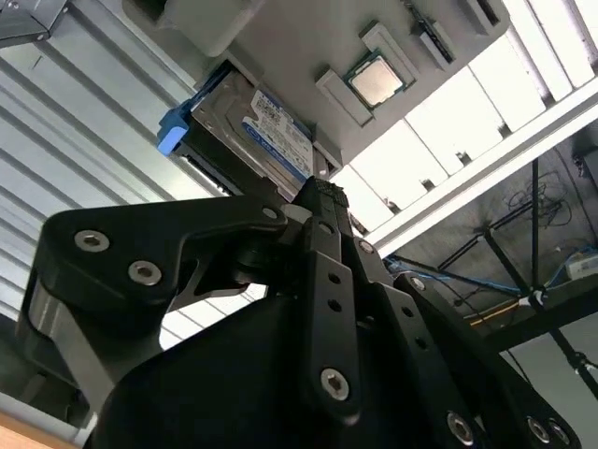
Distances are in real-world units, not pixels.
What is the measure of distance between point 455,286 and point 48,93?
1501mm

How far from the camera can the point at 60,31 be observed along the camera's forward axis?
29.3cm

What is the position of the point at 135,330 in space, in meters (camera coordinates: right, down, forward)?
(-0.031, 0.021, 0.070)

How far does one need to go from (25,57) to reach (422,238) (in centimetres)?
129.6

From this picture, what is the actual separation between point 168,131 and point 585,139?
1417 mm

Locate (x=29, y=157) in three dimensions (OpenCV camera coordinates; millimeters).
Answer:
(-258, -63, 354)

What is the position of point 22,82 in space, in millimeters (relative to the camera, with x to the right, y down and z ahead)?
(-236, -121, 316)

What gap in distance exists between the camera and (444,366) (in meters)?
0.081

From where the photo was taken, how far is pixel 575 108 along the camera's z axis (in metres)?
0.315

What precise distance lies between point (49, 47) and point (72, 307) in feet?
1.060

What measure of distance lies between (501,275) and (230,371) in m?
1.608

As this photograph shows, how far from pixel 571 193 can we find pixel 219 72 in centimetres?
142.1

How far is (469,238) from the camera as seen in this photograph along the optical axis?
1.373 metres

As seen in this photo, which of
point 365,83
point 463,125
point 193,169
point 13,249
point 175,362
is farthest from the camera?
point 13,249

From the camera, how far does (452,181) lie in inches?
13.96

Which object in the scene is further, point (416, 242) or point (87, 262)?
point (416, 242)

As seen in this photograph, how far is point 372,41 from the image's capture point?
0.275 meters

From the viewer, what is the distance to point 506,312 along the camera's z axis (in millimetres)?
1532

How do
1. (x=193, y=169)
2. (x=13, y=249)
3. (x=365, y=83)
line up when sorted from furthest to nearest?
(x=13, y=249) → (x=193, y=169) → (x=365, y=83)

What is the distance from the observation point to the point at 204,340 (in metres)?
0.069

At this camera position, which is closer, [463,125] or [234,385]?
[234,385]

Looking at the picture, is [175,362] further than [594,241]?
No

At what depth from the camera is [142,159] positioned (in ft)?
1.154
